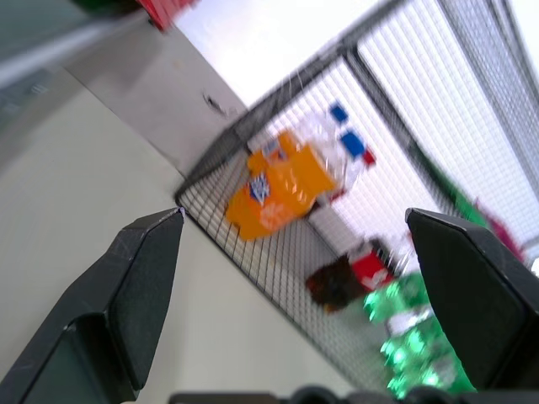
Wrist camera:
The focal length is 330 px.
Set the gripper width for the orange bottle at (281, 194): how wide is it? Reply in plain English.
I'd estimate 61mm.
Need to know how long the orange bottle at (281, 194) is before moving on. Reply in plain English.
It's about 112mm long.
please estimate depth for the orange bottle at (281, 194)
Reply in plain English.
338mm or so.
